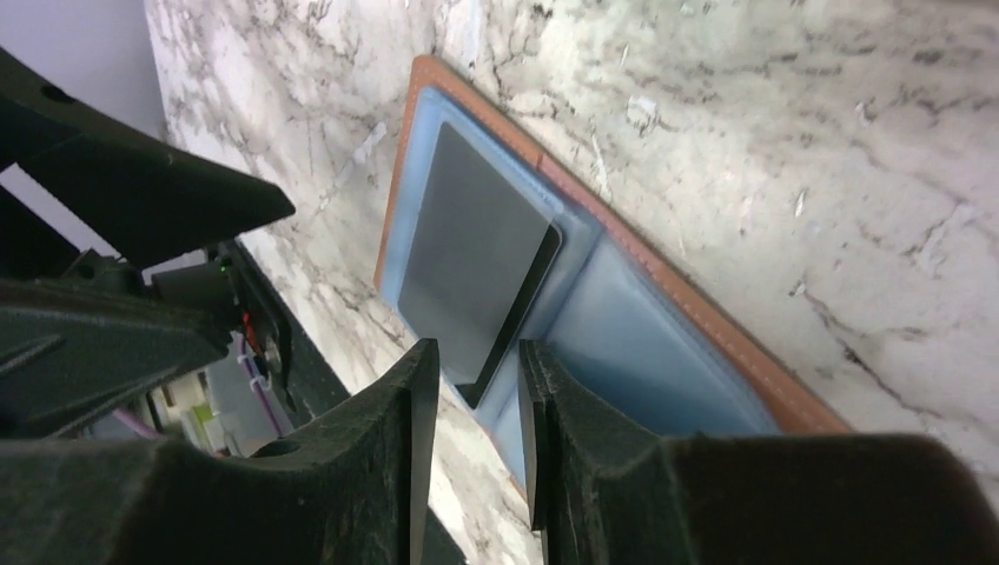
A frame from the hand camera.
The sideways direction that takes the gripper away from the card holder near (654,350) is left.
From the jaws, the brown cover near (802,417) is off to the right as seen in the photo.
